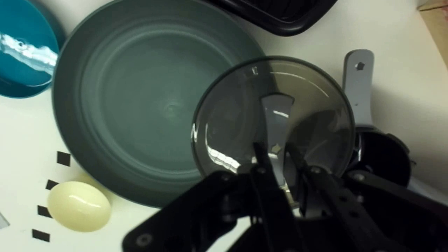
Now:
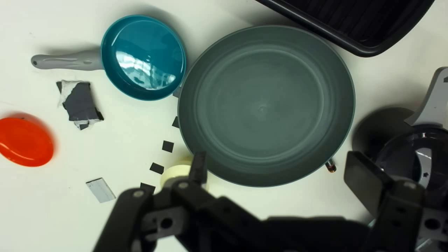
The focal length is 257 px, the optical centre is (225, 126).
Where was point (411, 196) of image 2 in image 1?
on the gripper
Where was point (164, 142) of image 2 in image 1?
[58, 153]
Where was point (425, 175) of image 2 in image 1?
hidden
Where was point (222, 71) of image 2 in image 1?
[114, 59]
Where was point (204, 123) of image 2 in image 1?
[102, 127]
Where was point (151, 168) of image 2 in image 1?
[47, 187]
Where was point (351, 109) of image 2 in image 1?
hidden
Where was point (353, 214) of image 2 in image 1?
hidden
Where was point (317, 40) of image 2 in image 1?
[218, 14]
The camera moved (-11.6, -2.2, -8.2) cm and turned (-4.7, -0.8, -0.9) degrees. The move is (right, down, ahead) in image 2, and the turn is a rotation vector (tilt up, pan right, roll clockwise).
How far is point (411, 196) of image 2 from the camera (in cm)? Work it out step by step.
In image 1: it moves with the camera, so can't triangulate
Depth by eye ≈ 10.4 cm
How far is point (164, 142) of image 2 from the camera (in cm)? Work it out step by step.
In image 1: (58, 153)
Lens distortion: small
Without the rotation = (58, 153) rotated by (4.7, 0.8, 0.9) degrees = (64, 129)
Parallax in x = 64 − 164 = -100 px
Pixels from centre = 64 − 225 = -161 px
Depth = (focal length × move right − pixels from centre × move ahead) / parallax = (257 × (-11.6) − (-161) × (-8.2)) / (-100) = (-2981.2 − 1320.2) / (-100) = -4301.4 / (-100) = 43.0 cm
